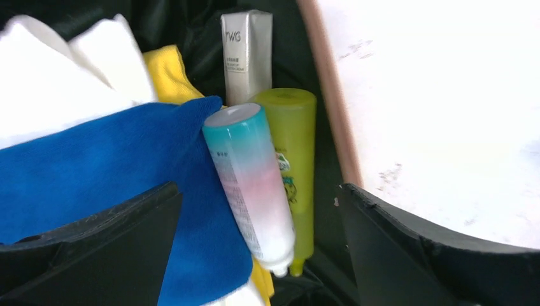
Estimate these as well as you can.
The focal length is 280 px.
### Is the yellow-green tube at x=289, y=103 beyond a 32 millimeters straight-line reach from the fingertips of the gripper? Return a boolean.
True

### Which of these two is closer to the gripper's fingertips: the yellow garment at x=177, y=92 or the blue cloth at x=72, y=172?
The yellow garment.

